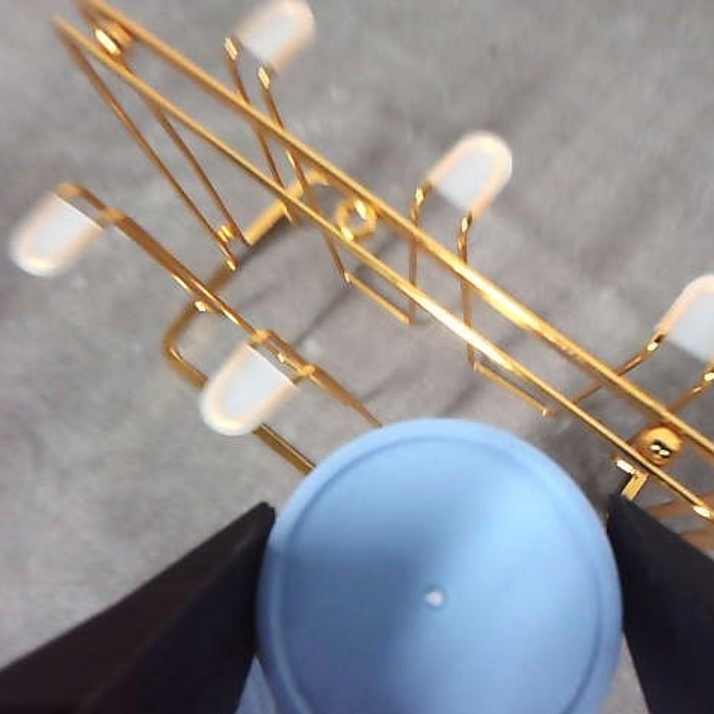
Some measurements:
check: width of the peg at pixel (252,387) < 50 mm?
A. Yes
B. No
A

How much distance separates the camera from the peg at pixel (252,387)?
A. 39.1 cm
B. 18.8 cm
B

